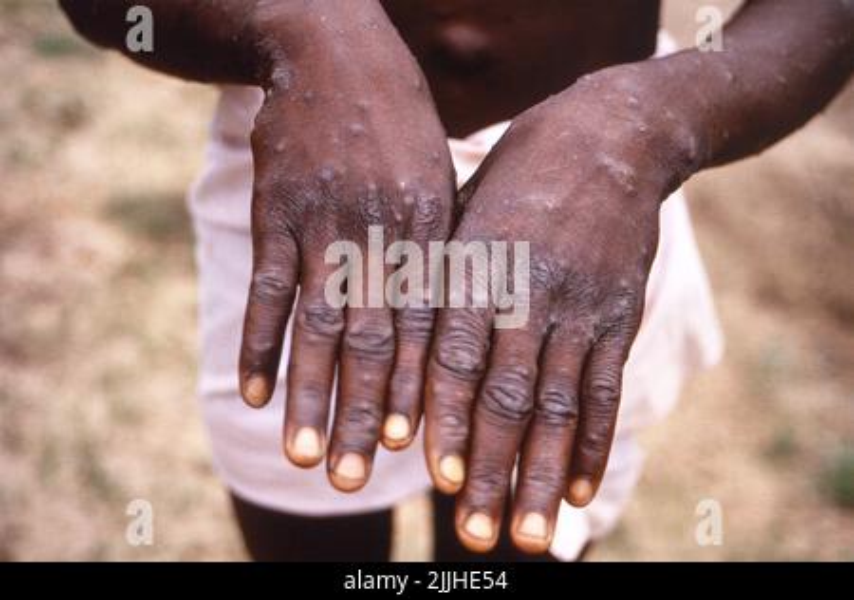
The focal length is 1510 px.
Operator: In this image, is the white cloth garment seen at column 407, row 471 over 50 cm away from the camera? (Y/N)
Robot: Y
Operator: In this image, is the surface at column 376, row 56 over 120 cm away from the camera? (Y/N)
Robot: N
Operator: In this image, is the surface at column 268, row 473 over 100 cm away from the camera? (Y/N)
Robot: N
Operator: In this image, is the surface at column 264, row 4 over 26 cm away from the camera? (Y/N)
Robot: Y
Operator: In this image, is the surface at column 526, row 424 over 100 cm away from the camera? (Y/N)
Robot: N
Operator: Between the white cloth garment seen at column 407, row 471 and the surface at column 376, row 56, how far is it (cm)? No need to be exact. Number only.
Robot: 27
